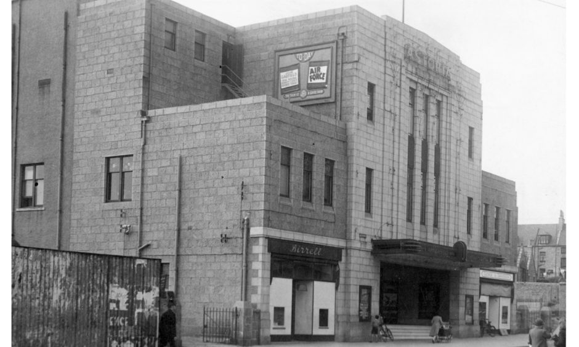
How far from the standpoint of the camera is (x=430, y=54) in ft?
143

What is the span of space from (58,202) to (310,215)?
36.8ft

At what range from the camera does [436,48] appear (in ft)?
145

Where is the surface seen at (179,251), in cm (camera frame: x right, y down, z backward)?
(-458, 324, -3566)

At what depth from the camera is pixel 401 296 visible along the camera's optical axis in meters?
45.3

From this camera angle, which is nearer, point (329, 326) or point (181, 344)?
point (181, 344)

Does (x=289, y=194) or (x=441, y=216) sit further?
(x=441, y=216)

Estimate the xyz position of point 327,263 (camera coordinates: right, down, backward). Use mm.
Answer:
(1697, 3951, -37750)

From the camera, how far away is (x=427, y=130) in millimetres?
44125

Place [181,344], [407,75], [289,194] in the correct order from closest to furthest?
[181,344]
[289,194]
[407,75]

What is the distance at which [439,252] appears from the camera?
41.7m

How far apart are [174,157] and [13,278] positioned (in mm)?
13450

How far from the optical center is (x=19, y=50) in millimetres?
35344

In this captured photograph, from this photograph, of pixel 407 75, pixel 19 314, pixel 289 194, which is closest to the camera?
pixel 19 314

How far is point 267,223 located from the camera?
112ft

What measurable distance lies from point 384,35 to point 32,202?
1805 centimetres

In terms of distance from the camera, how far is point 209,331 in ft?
110

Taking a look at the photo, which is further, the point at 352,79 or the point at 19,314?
the point at 352,79

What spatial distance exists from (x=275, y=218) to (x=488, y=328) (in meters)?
20.1

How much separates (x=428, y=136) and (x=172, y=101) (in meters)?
13.6

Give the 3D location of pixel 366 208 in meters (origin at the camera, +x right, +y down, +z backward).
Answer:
(3.62, 1.66, -40.12)

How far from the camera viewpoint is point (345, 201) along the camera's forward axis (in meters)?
38.9

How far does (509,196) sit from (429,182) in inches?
415
